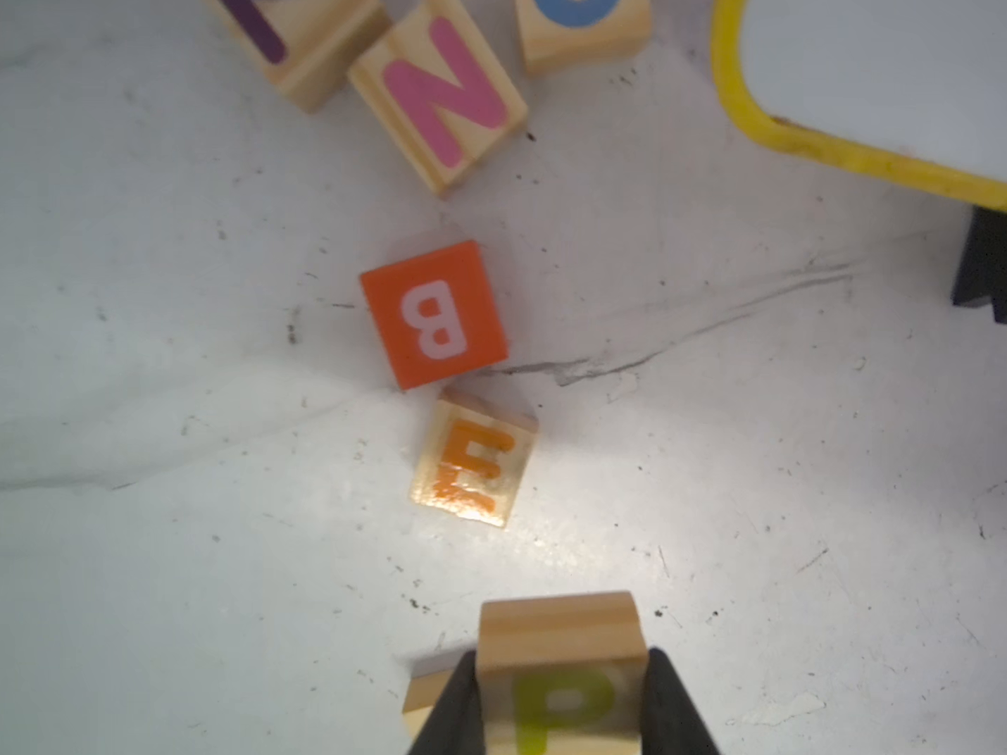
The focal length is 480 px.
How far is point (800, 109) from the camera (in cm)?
10.6
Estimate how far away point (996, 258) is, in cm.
13.5
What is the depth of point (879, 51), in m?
0.10
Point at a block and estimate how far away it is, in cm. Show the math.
Location: (561, 657)
Edge pixels: (480, 686), (643, 674)
Size in pixels = sqrt((643 - 480)^2 + (686 - 674)^2) = 163 px
Physical size ≈ 2.9 cm
Distance = focal length * physical size / size in pixels = 480 * 2.9 / 163 = 8.5 cm
